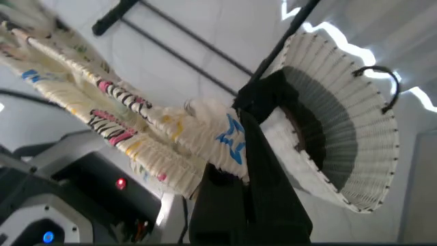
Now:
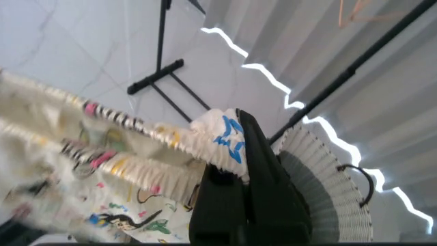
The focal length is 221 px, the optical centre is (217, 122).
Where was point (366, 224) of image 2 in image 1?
[390, 131]
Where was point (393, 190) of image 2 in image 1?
[410, 90]
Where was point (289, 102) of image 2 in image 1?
[288, 11]
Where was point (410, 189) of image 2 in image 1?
[429, 86]
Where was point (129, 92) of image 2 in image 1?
[95, 33]
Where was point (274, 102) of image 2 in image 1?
[270, 15]
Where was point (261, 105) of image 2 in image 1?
[254, 20]
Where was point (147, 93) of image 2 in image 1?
[117, 31]
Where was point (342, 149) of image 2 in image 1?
[353, 55]
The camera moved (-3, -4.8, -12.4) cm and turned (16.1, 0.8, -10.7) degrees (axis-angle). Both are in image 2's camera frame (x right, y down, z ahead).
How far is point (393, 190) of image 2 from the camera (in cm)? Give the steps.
Same point in image 1: (410, 90)
Lens distortion: small
With the camera's turn undone = (410, 90) rotated by (-16.1, -0.8, 10.7) degrees = (406, 189)
Disparity in x = 406 - 393 = 13 px
Pixels from centre = 406 - 217 = 189 px
Depth = (focal length * move right - pixels from centre * move ahead) / disparity = (221 * (-3) - 189 * (-12.4)) / 13 = (-663 - (-2343.6)) / 13 = 1680.6 / 13 = 129.3 cm
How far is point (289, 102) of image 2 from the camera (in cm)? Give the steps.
Same point in image 1: (288, 11)
Lens distortion: small
With the camera's turn undone = (288, 11) rotated by (-16.1, -0.8, 10.7) degrees = (291, 94)
Disparity in y = 94 - 102 = -8 px, too small to triangulate
Estimated depth ~ 145.8 cm
